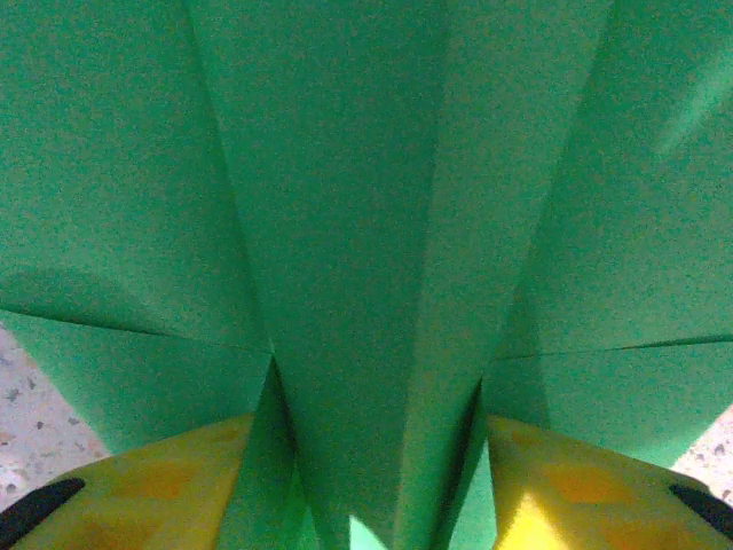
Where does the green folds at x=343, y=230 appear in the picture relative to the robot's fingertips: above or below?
above

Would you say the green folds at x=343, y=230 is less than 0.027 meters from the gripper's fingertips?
no

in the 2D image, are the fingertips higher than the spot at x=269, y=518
yes

